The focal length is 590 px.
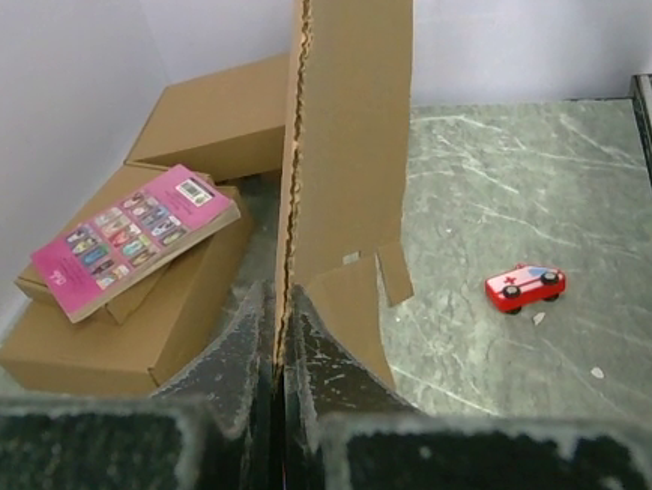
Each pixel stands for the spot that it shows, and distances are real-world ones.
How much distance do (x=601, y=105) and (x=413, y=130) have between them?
243 millimetres

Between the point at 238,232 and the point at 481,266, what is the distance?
0.276 m

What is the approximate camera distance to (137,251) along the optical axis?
584mm

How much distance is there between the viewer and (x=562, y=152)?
2.405 ft

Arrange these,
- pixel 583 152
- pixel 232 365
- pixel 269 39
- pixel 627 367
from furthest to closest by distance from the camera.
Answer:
pixel 269 39
pixel 583 152
pixel 627 367
pixel 232 365

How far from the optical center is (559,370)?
1.740 ft

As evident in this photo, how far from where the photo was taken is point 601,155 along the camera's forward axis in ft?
2.357

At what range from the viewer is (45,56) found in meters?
0.723

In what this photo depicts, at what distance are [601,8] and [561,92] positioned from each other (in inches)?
5.04

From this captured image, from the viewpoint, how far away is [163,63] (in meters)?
0.970

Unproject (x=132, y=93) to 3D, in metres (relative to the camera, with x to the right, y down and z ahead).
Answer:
(-0.305, -0.238, 0.902)

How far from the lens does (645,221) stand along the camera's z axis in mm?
632

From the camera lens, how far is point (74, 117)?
78.3cm

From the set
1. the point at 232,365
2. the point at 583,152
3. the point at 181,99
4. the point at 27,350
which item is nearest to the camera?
the point at 232,365

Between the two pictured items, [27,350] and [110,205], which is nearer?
[27,350]

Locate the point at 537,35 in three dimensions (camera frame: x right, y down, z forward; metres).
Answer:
(0.286, -0.285, 0.805)

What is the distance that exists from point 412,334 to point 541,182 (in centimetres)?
26.1

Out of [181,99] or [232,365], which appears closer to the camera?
[232,365]

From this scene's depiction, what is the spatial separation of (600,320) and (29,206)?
2.163ft

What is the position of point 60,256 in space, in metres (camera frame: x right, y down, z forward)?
(-0.280, 0.012, 0.603)

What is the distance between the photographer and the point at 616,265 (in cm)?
59.9

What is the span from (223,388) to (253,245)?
633mm
